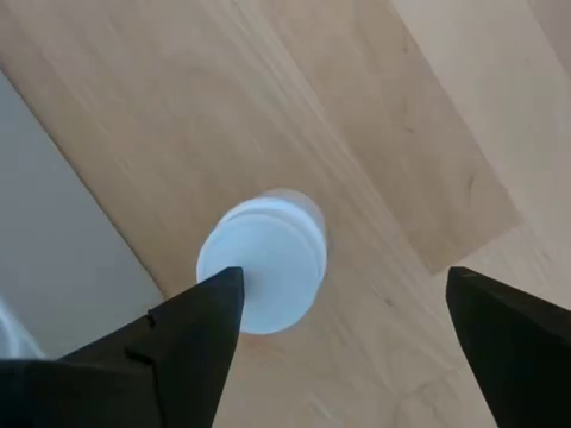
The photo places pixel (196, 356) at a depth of 74 millimetres.
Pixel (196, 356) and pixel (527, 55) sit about 175 millimetres from each other.
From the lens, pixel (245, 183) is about 178 millimetres away.
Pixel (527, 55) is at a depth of 157 millimetres.
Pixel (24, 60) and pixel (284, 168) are 129 millimetres apart.
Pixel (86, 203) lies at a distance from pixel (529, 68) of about 203 millimetres.
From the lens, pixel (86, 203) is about 175 millimetres away.
